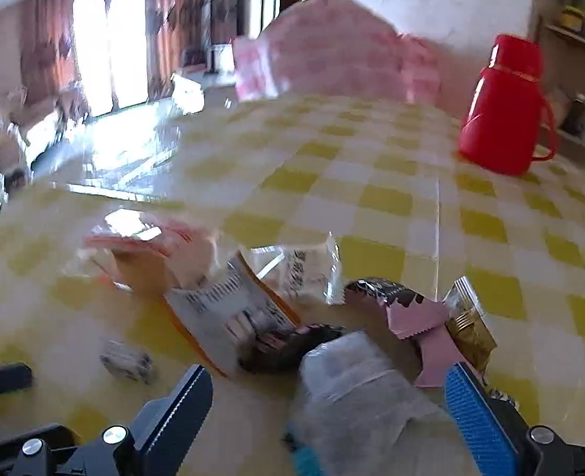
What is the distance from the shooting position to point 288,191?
0.361m

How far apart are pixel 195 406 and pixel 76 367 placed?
149 mm

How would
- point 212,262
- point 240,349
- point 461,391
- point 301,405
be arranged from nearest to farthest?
point 461,391
point 301,405
point 240,349
point 212,262

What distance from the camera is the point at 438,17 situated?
977mm

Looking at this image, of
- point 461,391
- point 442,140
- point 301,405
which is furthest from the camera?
point 442,140

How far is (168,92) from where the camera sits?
175.71 inches

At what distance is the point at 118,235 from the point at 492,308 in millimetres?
287

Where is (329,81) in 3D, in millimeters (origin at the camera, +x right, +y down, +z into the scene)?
(112, -544, 1033)

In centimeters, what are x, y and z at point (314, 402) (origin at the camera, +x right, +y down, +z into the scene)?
(0.9, 7.1, 12.8)

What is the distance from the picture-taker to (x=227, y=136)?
0.522m

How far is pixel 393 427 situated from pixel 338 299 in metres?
0.093

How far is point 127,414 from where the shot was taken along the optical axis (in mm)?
153

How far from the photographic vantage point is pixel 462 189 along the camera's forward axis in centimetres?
38.2

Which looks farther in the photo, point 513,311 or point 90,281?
point 90,281

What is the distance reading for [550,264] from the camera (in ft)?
0.854

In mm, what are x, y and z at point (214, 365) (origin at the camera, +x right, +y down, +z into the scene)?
(-46, 71, 174)

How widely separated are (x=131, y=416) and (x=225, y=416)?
0.192 ft

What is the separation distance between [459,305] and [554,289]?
0.541 feet

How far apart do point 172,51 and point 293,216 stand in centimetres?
513.7

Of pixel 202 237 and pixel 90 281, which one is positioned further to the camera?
pixel 90 281

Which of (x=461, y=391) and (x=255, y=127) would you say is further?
(x=255, y=127)

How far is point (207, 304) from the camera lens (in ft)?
0.564

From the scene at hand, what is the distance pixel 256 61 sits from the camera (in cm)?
103.5
